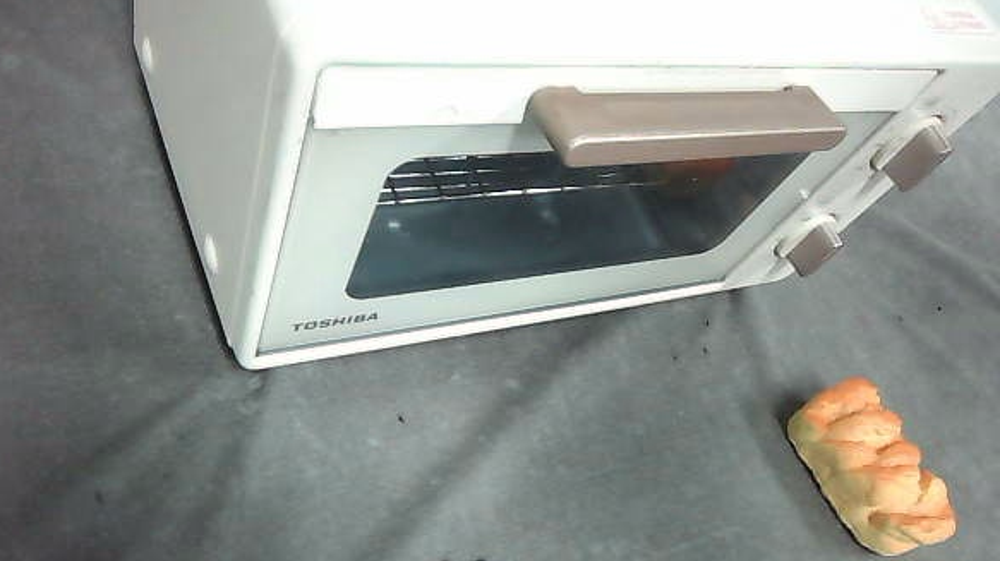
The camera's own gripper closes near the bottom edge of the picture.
Relative to the gripper, how far over to the left or right is the handle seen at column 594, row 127?
[A] 4.2 cm to the left
[B] 4.2 cm to the right
B
Is the bread found on the right side of the jaws from the camera's view?
[A] Yes
[B] No
A
Given the gripper's current pointing direction, how far ahead of the fingertips is the handle?
[A] 10.8 cm
[B] 7.6 cm
[C] 15.4 cm
C
Check the wrist cam and decide if the hand goes up or down to aim at the handle.
[A] down
[B] up
B
How far should I advance the hand so its fingertips are level with the bread?
[A] 94.5 cm
[B] 174.6 cm
[C] 51.1 cm
[D] 27.7 cm
D
